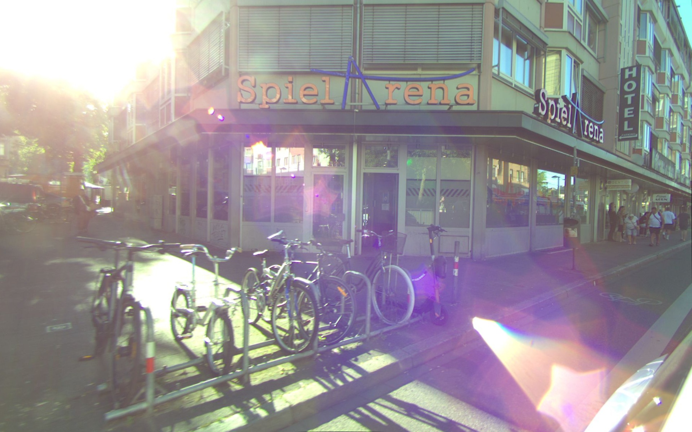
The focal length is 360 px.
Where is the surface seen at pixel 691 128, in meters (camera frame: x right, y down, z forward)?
(32.73, -7.52, 33.47)

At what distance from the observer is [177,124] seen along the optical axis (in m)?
9.89

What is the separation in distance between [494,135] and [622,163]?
1021cm

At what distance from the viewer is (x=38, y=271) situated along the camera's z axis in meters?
6.63

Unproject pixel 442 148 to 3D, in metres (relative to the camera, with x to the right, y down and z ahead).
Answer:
(2.68, -1.62, 9.52)

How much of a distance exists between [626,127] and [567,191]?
446cm

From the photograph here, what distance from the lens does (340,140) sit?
9649mm

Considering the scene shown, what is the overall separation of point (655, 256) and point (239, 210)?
13.6 meters

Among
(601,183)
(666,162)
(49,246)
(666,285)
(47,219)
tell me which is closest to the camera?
(666,285)

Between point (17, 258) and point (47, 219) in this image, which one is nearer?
point (17, 258)

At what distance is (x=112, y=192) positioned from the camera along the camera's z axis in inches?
993

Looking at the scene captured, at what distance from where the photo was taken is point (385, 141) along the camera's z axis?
961 cm

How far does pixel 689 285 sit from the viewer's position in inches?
291

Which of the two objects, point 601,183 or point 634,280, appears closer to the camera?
point 634,280

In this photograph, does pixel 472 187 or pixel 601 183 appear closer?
pixel 472 187

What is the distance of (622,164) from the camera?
1488 centimetres

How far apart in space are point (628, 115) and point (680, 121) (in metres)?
21.9

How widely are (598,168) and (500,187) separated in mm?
9022

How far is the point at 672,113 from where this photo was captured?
28.9 metres

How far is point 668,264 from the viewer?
10.5 m

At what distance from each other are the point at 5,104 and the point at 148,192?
10496 millimetres

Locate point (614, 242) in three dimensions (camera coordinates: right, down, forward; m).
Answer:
(11.83, 1.26, 15.49)

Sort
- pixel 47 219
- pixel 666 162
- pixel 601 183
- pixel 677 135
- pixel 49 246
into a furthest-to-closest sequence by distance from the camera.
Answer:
pixel 677 135, pixel 666 162, pixel 47 219, pixel 601 183, pixel 49 246
